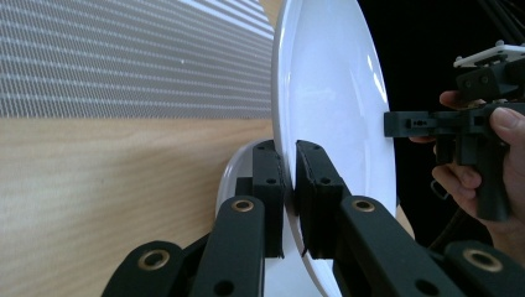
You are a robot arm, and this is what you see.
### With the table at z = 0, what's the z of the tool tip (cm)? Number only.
10.4

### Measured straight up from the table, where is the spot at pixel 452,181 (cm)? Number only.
13.0

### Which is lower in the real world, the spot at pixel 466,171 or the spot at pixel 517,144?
spot at pixel 466,171

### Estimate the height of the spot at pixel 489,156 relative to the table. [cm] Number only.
16.9

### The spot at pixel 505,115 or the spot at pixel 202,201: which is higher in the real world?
spot at pixel 505,115

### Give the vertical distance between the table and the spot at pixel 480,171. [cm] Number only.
15.7

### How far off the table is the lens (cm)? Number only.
16.5

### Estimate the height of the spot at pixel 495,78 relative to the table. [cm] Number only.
20.5

